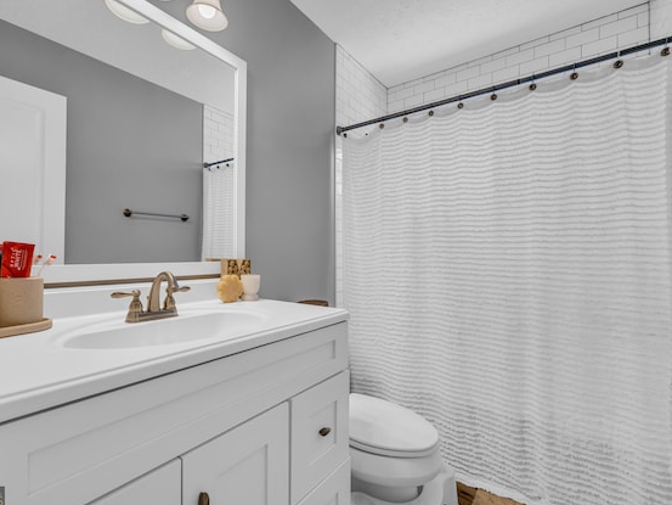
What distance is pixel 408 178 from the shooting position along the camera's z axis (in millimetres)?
1911

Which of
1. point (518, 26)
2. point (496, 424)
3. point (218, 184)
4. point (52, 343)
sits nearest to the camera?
point (52, 343)

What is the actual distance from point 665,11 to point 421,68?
125 cm

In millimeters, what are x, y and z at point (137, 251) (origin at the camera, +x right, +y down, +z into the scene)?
(-692, -4, 1155)

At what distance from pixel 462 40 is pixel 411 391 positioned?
2142mm

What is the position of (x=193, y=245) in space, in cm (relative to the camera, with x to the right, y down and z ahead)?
(-58, -3, 135)

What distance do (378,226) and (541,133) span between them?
0.88 metres

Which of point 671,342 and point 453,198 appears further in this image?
point 453,198

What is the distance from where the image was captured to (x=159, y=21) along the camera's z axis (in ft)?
3.95

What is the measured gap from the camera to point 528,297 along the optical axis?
1593 mm

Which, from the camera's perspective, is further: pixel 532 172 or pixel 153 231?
pixel 532 172

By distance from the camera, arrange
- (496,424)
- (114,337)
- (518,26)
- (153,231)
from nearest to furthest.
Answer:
(114,337) → (153,231) → (496,424) → (518,26)

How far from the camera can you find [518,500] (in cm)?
163

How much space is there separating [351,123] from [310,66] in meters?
0.52

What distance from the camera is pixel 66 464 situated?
49 centimetres

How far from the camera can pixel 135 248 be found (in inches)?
45.2

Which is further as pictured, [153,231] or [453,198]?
[453,198]

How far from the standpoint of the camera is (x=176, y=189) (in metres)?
1.29

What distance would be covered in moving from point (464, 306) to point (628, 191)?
0.78m

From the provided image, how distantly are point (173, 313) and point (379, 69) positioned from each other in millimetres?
2270

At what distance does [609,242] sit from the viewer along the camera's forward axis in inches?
56.1

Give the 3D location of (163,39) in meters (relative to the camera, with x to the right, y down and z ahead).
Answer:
(-0.64, -0.79, 1.24)

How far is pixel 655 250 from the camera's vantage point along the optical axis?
4.41 feet
